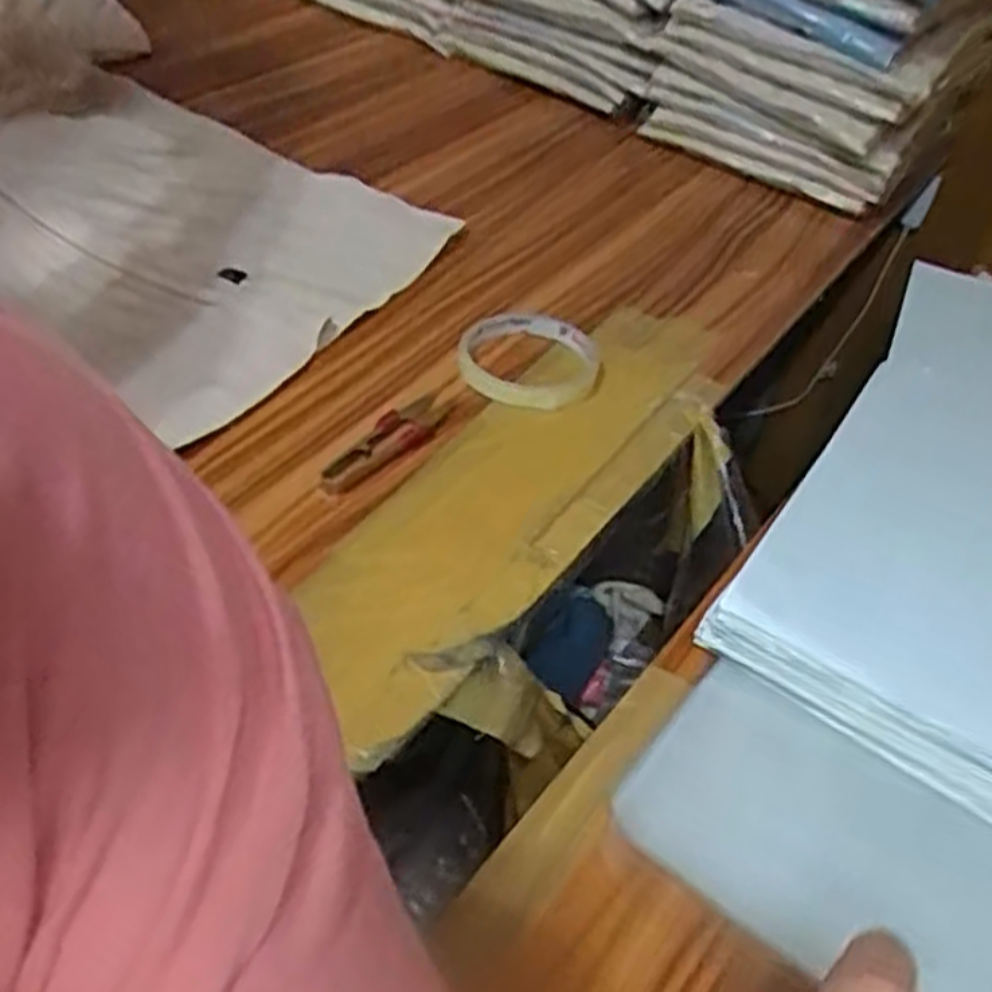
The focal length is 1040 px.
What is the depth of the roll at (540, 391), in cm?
64.9
